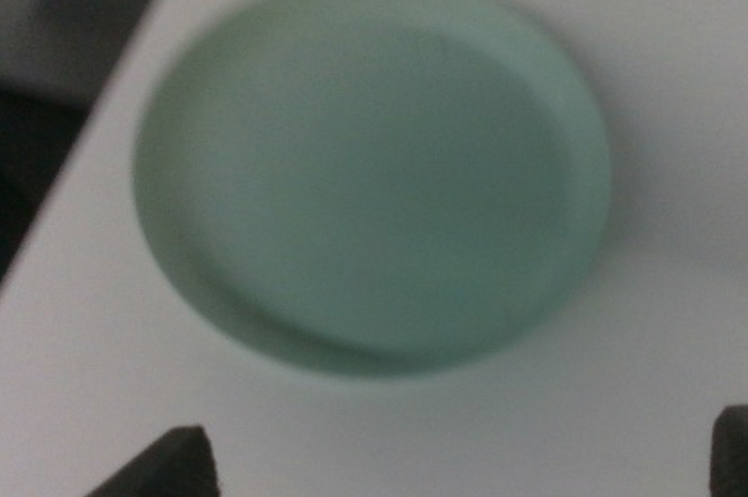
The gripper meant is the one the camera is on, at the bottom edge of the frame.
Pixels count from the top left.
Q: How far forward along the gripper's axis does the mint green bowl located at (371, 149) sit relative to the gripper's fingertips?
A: 23.7 cm
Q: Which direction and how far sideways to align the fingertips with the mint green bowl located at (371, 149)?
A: 3.5 cm left
